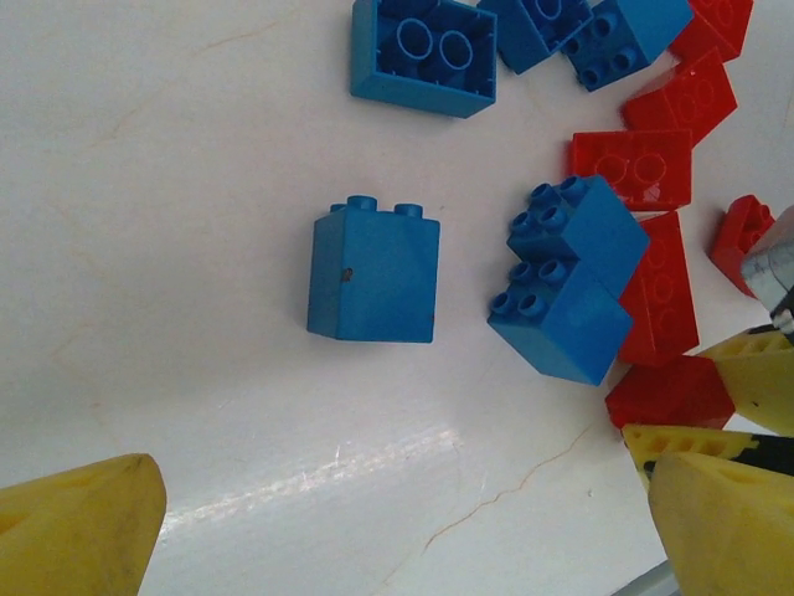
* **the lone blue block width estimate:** 4 cm
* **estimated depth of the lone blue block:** 14 cm
